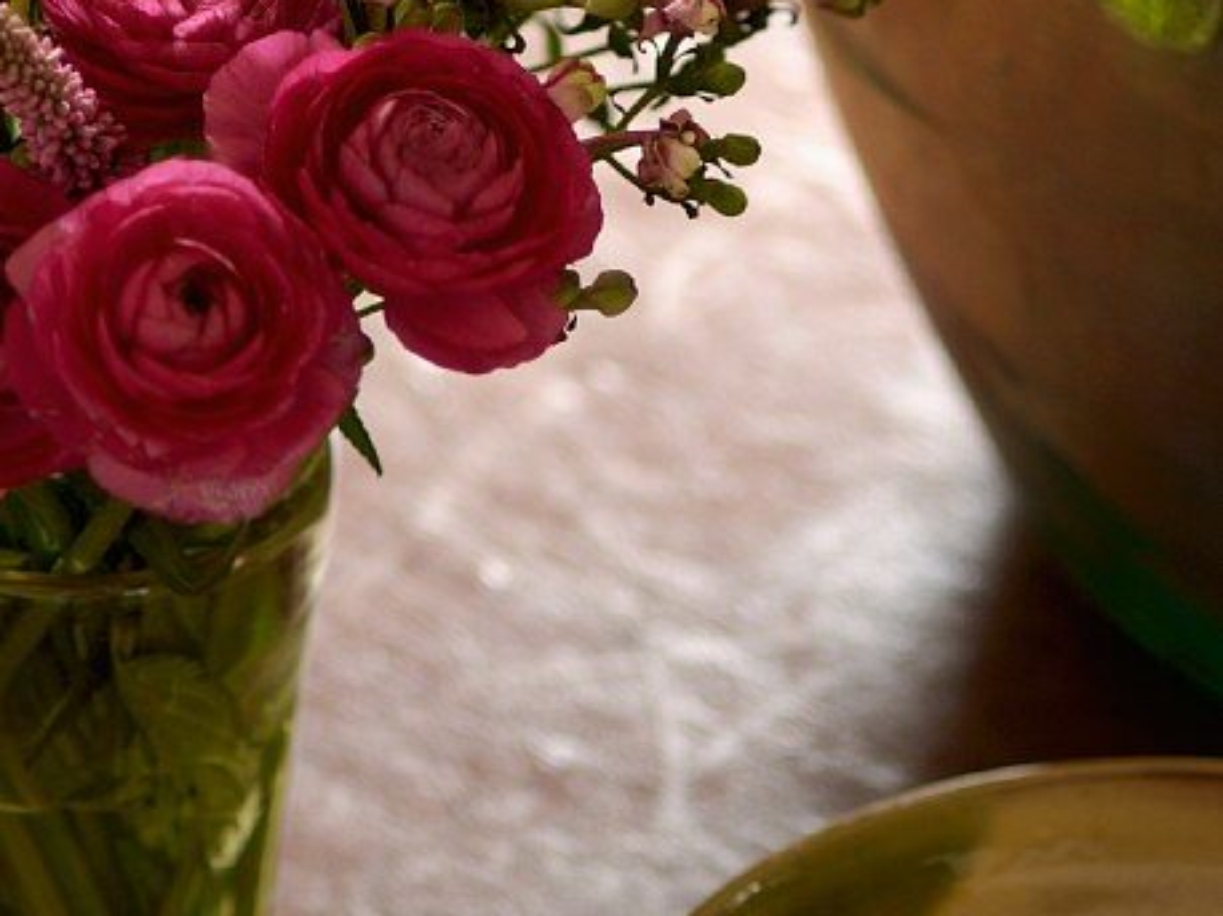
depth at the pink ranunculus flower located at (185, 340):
76 cm
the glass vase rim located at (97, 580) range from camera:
85 cm
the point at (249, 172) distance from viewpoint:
79 cm
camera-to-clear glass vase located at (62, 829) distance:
88 cm
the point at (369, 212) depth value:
77 cm
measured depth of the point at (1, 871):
88 cm
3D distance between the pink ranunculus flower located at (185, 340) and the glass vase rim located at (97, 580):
10 cm
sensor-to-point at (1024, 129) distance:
94 cm
